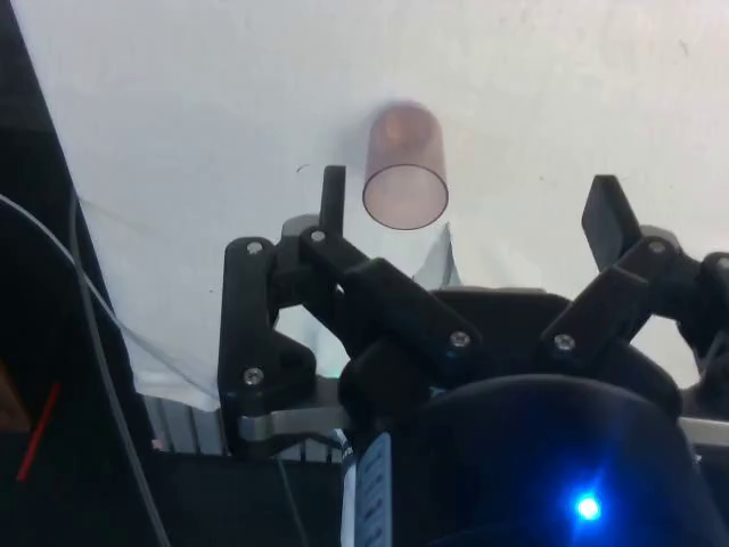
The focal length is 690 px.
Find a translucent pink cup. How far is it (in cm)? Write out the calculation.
Pixel: (404, 170)
Edge pixels: (366, 165), (444, 165)
Apparent span = 444 − 366 = 78 px
Real span ≈ 6.2 cm
Distance = focal length × real span ÷ apparent span = 690 × 6.2 ÷ 78 = 54.8 cm
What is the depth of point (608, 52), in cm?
55.0
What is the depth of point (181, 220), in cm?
70.5
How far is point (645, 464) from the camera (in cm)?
10.7
